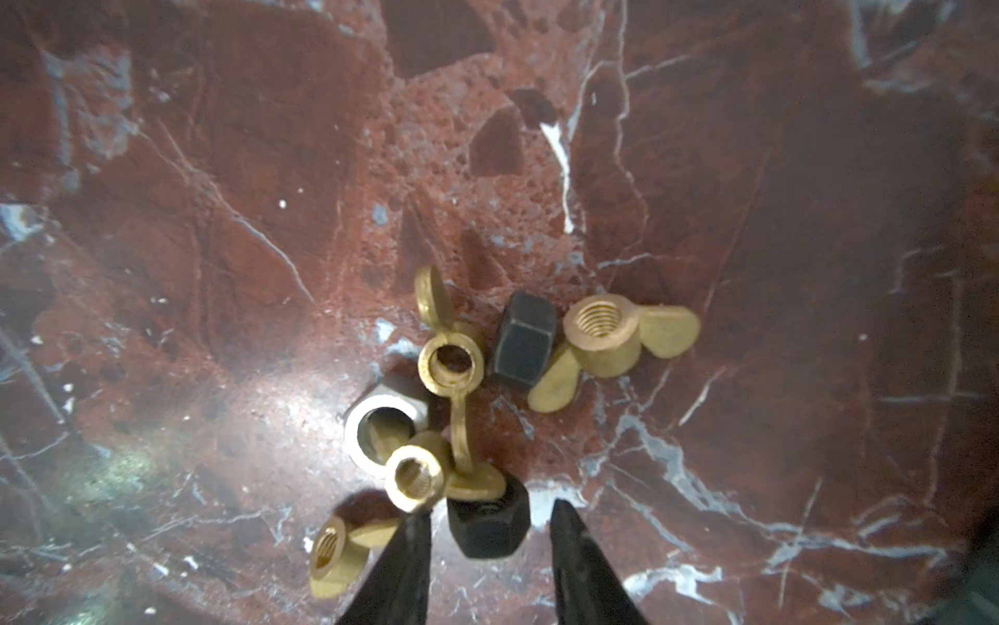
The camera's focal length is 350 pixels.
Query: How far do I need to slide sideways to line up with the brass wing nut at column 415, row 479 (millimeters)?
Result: left: 19 mm
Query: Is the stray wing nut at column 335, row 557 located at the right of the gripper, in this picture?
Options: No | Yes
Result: No
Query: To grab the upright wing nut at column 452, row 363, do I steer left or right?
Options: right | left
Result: left
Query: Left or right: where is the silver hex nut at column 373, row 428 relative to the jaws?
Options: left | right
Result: left
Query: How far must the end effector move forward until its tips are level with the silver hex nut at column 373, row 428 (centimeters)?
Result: 1.0 cm
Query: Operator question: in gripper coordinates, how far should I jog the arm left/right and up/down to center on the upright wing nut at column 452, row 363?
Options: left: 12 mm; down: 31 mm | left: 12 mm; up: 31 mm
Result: left: 12 mm; up: 31 mm
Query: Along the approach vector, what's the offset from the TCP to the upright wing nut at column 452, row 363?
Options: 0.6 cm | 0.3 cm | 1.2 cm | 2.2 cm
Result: 2.2 cm
